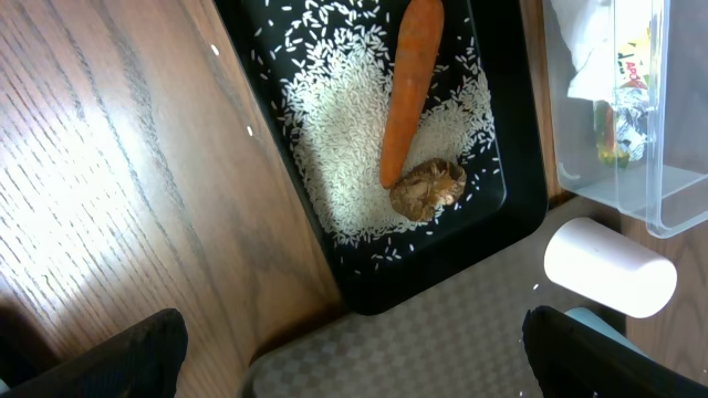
The axial distance from the jaws to the carrot at (x=408, y=90) is 0.184 metres.
The side of the gripper that the carrot at (x=408, y=90) is on is the right.
Going by the hand-eye camera, the hand must shift toward the carrot at (x=408, y=90) up.
